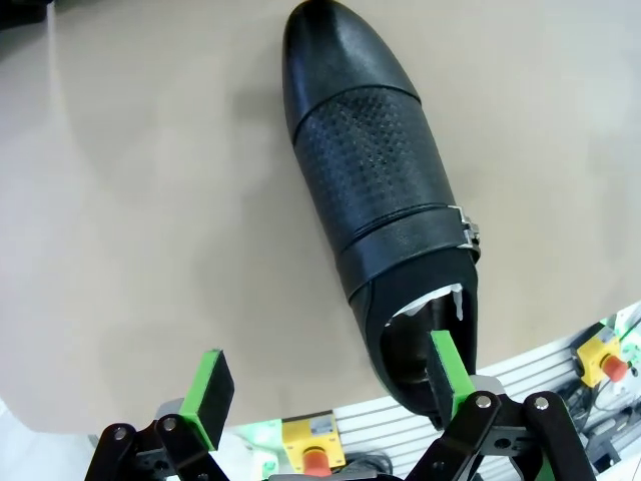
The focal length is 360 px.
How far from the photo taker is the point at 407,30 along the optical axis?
0.710ft

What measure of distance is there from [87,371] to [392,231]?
0.299 m

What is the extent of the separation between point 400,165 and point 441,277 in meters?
0.061

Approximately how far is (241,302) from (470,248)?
0.168 meters

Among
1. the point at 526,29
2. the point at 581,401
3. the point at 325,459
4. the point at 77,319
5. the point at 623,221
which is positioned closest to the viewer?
the point at 526,29

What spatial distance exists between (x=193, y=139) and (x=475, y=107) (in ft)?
0.661

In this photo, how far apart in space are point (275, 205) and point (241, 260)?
0.153 feet

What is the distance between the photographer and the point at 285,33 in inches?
7.68

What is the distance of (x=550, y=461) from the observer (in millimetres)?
64

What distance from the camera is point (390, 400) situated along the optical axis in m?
0.481

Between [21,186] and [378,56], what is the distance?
0.285 metres

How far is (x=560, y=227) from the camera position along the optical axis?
27.5 cm

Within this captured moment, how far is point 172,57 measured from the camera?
8.19 inches

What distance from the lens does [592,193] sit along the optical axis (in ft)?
0.881

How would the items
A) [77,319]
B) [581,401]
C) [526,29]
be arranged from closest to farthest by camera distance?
1. [526,29]
2. [77,319]
3. [581,401]

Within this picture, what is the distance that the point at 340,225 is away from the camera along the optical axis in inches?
7.64

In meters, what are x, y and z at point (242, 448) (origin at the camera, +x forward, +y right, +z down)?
(0.455, -0.113, 0.287)

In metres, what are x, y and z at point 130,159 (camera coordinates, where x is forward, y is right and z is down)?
(0.226, -0.135, -0.061)

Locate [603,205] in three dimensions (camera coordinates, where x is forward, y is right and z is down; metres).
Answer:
(0.273, 0.270, -0.039)

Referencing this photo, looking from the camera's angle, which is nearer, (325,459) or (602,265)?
(602,265)

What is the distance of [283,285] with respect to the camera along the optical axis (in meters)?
0.266

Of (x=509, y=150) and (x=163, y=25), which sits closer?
(x=163, y=25)

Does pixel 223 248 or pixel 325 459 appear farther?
pixel 325 459
